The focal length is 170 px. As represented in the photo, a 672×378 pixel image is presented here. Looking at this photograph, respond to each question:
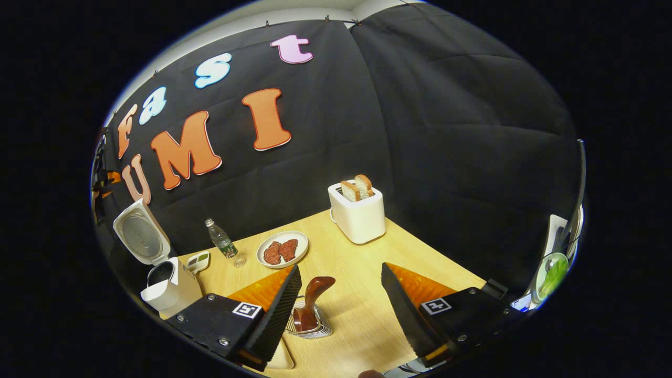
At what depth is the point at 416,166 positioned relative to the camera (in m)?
0.668

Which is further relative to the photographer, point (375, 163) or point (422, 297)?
point (375, 163)

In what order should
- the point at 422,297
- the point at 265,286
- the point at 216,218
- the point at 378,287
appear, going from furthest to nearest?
1. the point at 216,218
2. the point at 378,287
3. the point at 265,286
4. the point at 422,297

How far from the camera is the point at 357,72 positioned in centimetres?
60.9

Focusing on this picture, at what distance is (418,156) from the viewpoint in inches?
25.17

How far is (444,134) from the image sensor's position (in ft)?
1.641

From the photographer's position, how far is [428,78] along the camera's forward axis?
430mm

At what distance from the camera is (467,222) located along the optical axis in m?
0.523

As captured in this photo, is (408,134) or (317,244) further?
(408,134)

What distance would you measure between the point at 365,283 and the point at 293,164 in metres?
0.570

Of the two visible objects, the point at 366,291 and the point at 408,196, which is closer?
the point at 366,291

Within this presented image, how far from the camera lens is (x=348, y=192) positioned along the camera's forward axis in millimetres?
473

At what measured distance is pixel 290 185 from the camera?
71.1 centimetres

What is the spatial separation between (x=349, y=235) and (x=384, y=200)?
445 millimetres

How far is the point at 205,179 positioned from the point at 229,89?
0.457 meters

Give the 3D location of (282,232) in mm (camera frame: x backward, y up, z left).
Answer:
(-622, -177, 216)

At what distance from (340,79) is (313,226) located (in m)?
0.756

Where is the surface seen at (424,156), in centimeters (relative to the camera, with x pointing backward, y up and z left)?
(-61.6, 16.9, -35.9)

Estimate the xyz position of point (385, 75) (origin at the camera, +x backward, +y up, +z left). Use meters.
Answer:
(-0.569, 0.613, -0.220)

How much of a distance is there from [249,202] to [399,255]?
0.638 metres

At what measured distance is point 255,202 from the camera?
0.685m

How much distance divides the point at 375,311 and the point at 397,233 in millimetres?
292

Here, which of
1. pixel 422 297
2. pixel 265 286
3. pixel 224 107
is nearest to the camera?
pixel 422 297
